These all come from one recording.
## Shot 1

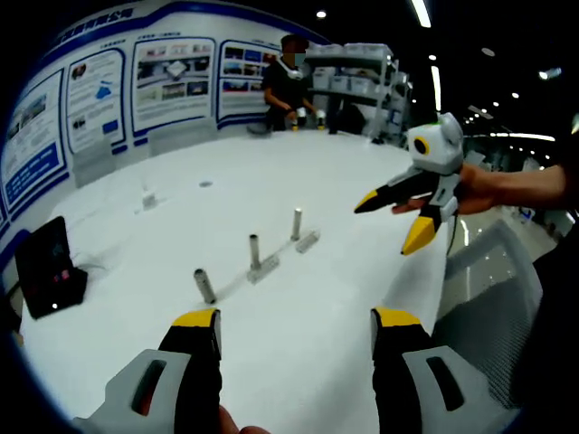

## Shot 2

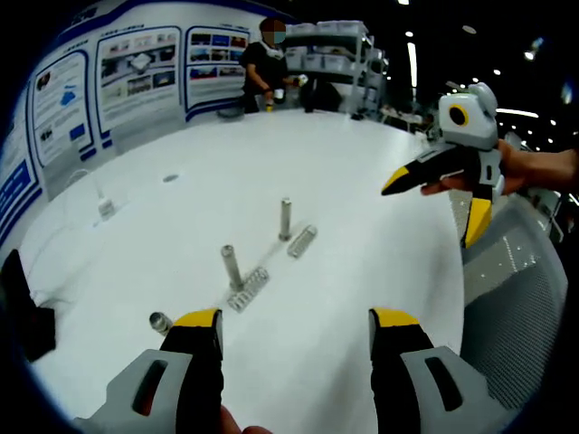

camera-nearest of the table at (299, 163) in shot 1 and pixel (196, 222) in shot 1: pixel (196, 222) in shot 1
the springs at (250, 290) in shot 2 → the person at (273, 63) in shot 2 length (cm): 148.4
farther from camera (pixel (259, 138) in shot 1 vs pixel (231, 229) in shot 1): pixel (259, 138) in shot 1
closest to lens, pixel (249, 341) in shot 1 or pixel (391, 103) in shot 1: pixel (249, 341) in shot 1
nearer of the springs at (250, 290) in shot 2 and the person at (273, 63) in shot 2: springs
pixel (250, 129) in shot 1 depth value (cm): 103.9
